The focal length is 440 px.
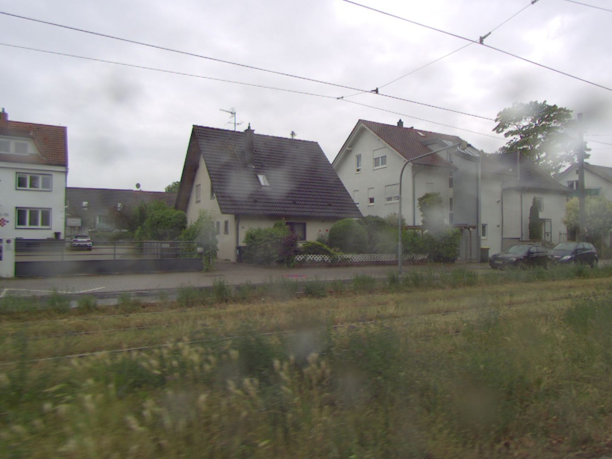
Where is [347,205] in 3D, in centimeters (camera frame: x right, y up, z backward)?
(289, 156, -3026)

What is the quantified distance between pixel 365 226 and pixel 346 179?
8750mm

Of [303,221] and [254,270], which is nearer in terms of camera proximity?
[254,270]

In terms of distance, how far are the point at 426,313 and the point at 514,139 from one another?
68.5 metres

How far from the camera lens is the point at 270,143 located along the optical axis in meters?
32.7

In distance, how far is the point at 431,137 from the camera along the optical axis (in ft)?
118

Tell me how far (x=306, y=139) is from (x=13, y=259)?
23.0m

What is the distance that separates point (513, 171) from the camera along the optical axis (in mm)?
45302

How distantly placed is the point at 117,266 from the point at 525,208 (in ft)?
131

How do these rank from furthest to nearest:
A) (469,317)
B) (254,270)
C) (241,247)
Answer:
1. (241,247)
2. (254,270)
3. (469,317)

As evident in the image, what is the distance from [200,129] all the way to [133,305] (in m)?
22.8

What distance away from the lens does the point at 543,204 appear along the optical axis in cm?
4583

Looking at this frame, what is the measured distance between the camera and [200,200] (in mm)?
31436

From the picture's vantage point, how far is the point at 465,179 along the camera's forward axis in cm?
3397

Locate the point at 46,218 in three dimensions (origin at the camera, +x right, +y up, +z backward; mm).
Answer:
(-22828, 962, -38914)

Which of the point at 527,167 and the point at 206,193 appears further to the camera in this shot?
the point at 527,167

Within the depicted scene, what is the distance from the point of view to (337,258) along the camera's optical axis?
934 inches

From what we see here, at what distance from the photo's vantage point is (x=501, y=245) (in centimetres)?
4103

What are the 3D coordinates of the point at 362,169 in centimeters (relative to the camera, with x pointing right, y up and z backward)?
(494, 503, -3797)

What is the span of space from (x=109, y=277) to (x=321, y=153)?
67.8ft

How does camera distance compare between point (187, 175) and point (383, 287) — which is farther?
point (187, 175)

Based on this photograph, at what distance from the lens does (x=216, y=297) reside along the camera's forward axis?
1055 cm

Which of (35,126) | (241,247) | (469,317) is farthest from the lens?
(35,126)
